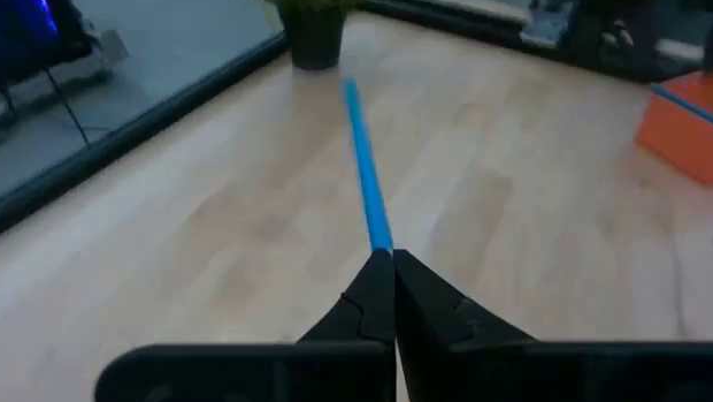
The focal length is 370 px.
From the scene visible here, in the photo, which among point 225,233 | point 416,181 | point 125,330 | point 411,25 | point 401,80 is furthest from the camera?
point 411,25

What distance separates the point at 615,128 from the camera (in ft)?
1.407

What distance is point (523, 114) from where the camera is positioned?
443 mm

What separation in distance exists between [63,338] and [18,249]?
3.92 inches

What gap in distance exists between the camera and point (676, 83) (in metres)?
0.392

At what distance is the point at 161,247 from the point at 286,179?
0.122 m

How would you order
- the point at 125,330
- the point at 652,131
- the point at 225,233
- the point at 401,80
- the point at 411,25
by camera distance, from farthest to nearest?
1. the point at 411,25
2. the point at 401,80
3. the point at 652,131
4. the point at 225,233
5. the point at 125,330

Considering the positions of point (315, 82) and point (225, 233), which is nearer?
point (225, 233)

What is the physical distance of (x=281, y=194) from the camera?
34.3 centimetres

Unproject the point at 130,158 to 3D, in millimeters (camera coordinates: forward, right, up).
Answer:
(369, -225, 42)

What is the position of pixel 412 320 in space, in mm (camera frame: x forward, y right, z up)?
(78, 12, -25)

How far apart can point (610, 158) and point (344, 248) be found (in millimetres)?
306

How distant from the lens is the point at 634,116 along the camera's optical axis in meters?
0.447

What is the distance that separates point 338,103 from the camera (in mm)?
447

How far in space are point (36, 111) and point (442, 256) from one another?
7.637 ft

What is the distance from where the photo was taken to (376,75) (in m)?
0.494

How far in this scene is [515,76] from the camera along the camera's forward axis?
1.649ft

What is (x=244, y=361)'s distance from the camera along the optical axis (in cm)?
3.5

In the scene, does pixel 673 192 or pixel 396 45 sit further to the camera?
pixel 396 45

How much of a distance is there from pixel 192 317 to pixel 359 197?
0.547ft

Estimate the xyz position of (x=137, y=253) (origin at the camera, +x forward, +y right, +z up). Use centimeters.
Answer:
(29.3, -17.3, -4.2)

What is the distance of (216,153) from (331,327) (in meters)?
0.351

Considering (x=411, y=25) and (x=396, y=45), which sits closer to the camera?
(x=396, y=45)
